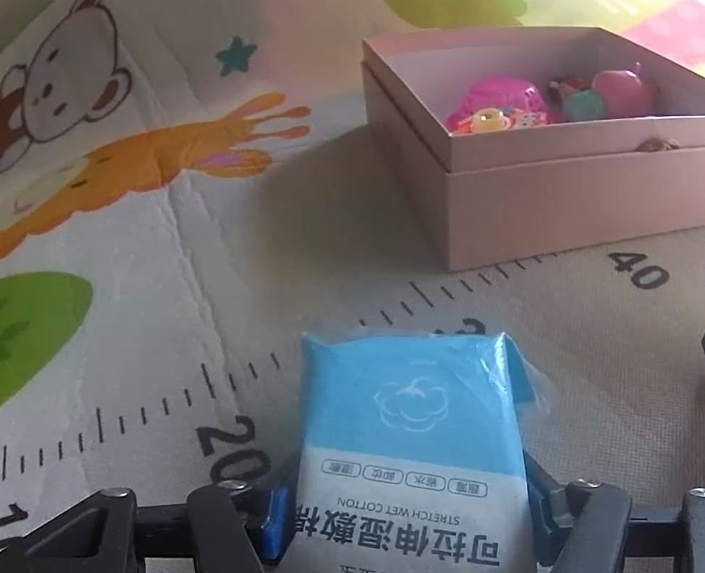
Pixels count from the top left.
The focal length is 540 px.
how far away is point 375,496 from the camera in this shot
Measure in millimetres.
111
distance from camera to the wipes pack at 412,430? Measure in millimetres.
122
Would the box at 584,201 be more than 100 millimeters from the camera in this shot? Yes or no?
yes
Range to point 596,84? Measure in millimetres.
322
What distance is the mat at 118,287 from the camera at? Measure in millimetres.
274
How far away from the viewer does point 426,153 sit? Measure in millimetres.
242
Let me check the distance from the box at 584,201 to the wipes pack at 412,430. Measure in millimetres.
165
